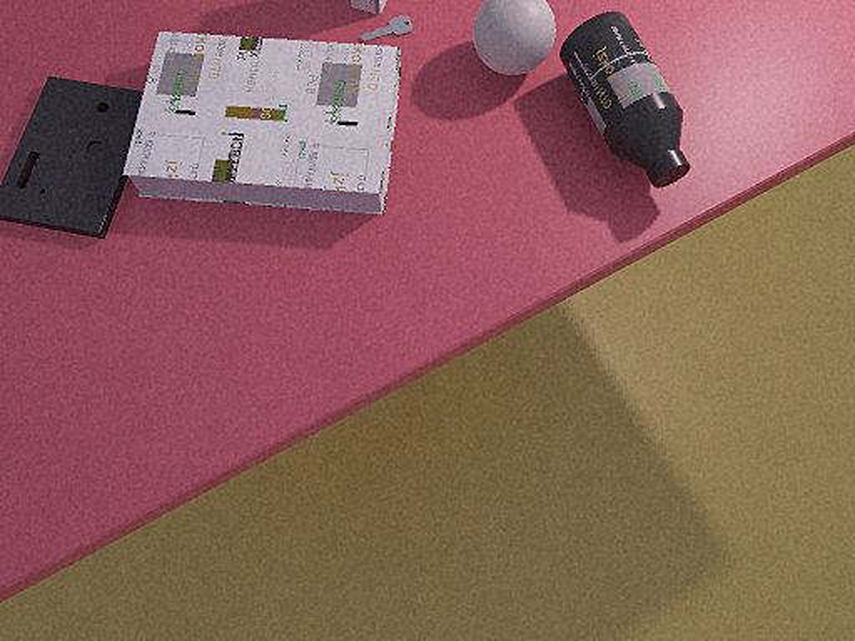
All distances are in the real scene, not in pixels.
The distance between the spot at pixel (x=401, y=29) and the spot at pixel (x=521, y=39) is 0.122 m.
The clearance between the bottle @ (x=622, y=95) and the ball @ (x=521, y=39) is 0.007 m.
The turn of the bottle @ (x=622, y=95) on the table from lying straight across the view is 69°.
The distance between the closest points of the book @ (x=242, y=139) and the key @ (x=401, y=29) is 0.029 m.
